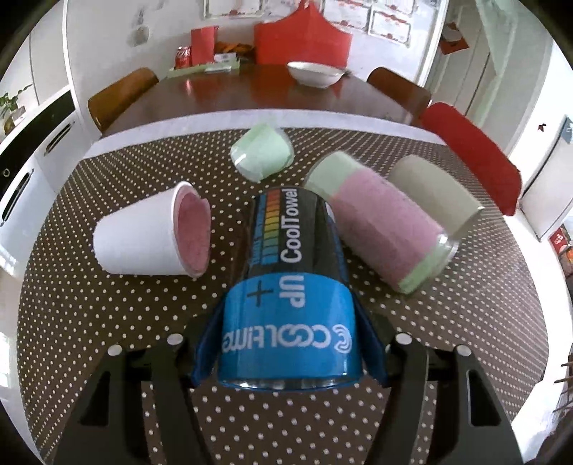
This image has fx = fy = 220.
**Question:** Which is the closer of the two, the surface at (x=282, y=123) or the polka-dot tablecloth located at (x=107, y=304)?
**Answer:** The polka-dot tablecloth located at (x=107, y=304)

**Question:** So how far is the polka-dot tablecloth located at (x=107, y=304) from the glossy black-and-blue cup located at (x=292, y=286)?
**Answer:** 18.1cm

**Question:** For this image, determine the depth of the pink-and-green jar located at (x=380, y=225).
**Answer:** 15.5cm

